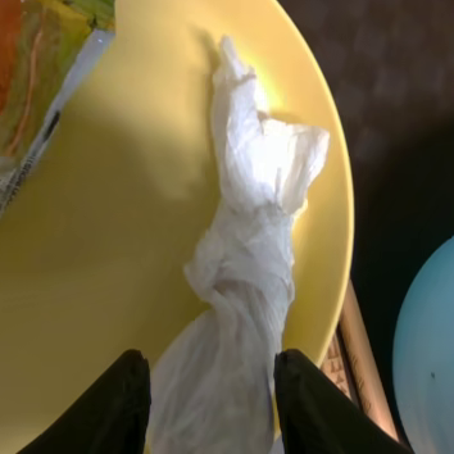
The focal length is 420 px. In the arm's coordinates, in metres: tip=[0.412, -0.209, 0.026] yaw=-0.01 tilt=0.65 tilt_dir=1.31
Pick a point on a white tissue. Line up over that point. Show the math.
White tissue: at (212, 378)
Going straight down, the gripper lands at: (204, 371)
Gap right in the image ≈ 0.002 m
Gap up in the image ≈ -0.002 m
Image right, in the arm's axes = (cos(yaw), sin(yaw)) = (cos(-0.01), sin(-0.01)) = (1.000, -0.010)
Image up, in the arm's axes = (-sin(yaw), cos(yaw)) = (0.010, 1.000)
Move = gap right * image right + gap up * image up = 0.002 * (1.000, -0.010) + (-0.002) * (0.010, 1.000) = (0.002, -0.002) m
New position = tip + move = (0.412, -0.209) + (0.002, -0.002) = (0.414, -0.211) m
Length of the move = sqrt(0.002^2 + (-0.002)^2) = 0.003 m
Already lined up (within 0.02 m)? 0.003 < 0.02, so yes
